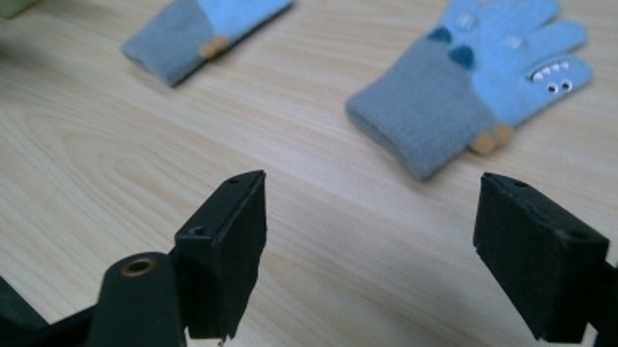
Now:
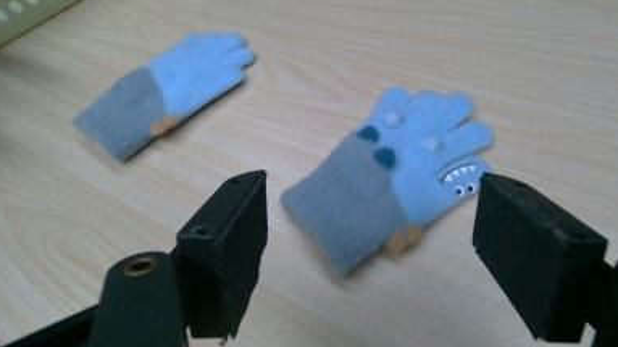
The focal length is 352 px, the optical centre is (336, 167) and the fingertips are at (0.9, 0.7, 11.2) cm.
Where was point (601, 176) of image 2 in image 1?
out of view
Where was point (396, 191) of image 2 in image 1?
[477, 90]
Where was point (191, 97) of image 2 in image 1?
[239, 19]
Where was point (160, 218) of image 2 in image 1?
[215, 136]
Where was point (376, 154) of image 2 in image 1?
[451, 54]
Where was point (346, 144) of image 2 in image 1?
[414, 49]
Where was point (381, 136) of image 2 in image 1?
[455, 37]
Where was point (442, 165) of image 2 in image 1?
[530, 63]
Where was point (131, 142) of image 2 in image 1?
[181, 63]
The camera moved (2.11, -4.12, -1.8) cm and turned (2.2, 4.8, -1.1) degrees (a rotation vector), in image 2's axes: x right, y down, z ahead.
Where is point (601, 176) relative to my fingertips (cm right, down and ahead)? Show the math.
Match in image 1: out of view, so can't triangulate
Depth ≈ 19.4 cm
Right of the camera = (x - centre x) · depth / focal length = (601 - 336) · 19.4 / 352 = 14.6 cm
Down from the camera = (y - centre y) · depth / focal length = (176 - 167) · 19.4 / 352 = 0.5 cm
From the fingertips = (right, down, depth) - fingertips = (14.6, 0.5, 19.4) - (0.9, 0.7, 11.2) = (13.7, -0.2, 8.2) cm
Between the fingers? no
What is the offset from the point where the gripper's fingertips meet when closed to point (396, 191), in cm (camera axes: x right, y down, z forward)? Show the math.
Match in image 1: (477, 90)
Lens distortion: small
Without the rotation = (477, 90) rotated by (-2.2, -4.8, 1.1) degrees = (444, 108)
Disparity in y = 108 - 191 = -83 px
Pixels from centre = 108 - 167 = -59 px
Depth = (focal length · move down - pixels from centre · move ahead) / disparity = (352 · (-4.12) - (-59) · (-1.8)) / (-83) = (-1450.24 - 106.2) / (-83) = -1556.44 / (-83) = 18.8 cm
Right of the camera = (x - centre x) · depth / focal length = (396 - 336) · 18.8 / 352 = 3.2 cm
Down from the camera = (y - centre y) · depth / focal length = (191 - 167) · 18.8 / 352 = 1.3 cm
From the fingertips = (right, down, depth) - fingertips = (3.2, 1.3, 18.8) - (0.9, 0.7, 11.2) = (2.3, 0.6, 7.6) cm
Between the fingers? no
